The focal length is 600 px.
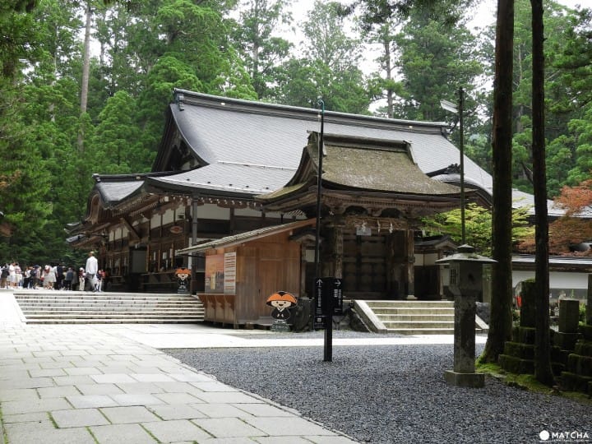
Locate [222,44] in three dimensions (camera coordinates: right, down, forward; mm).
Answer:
(-5515, -13280, 45000)

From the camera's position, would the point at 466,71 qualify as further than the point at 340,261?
Yes

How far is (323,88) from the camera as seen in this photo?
47625 millimetres

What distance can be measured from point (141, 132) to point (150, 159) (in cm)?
196

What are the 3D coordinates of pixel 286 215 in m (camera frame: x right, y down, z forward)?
(-0.33, -0.24, 20.95)

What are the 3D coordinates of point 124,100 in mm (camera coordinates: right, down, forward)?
(-10600, -7499, 37125)

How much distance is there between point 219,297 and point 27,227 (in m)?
17.0

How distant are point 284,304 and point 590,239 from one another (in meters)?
14.8

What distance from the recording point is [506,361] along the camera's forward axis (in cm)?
804

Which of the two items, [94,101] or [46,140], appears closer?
[46,140]

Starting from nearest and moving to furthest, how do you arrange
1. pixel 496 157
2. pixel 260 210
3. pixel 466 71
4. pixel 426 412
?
1. pixel 426 412
2. pixel 496 157
3. pixel 260 210
4. pixel 466 71

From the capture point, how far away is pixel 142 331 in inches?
548

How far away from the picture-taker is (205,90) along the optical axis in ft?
124

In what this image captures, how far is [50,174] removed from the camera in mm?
32781

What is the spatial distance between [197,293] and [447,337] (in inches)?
325

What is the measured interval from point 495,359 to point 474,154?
35.4 meters

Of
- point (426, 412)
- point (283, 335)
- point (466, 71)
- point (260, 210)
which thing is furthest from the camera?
point (466, 71)

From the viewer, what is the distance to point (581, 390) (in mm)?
6758

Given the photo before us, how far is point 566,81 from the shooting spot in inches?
388

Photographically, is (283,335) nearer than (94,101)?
Yes

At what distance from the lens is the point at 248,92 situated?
128 ft

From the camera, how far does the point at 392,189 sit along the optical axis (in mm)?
16547

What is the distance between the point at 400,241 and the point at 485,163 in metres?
28.2
